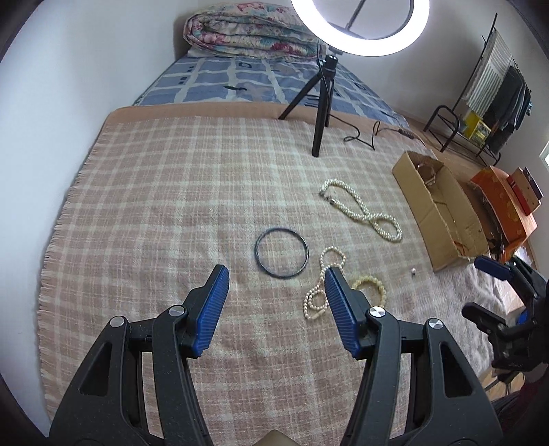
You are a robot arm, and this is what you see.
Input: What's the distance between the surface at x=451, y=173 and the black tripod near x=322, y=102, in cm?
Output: 36.8 centimetres
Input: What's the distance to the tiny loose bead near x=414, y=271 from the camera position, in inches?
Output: 10.9 inches
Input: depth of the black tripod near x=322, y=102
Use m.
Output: 0.354 metres
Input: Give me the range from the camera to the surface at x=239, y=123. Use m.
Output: 0.413 metres
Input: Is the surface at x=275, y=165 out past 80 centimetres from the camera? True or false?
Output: false
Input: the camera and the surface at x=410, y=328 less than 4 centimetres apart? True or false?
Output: false
